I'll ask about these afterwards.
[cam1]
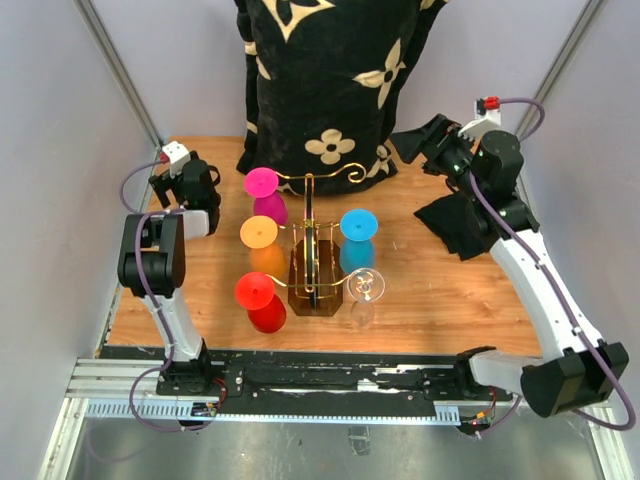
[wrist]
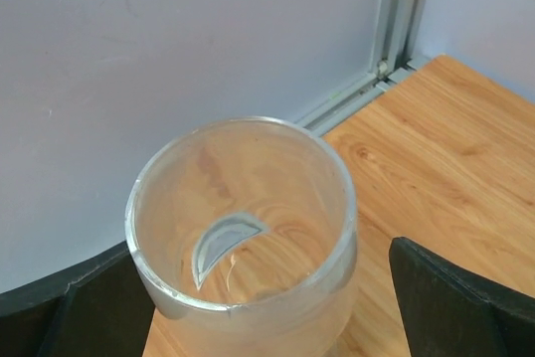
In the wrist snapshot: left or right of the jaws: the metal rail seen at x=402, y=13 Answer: Right
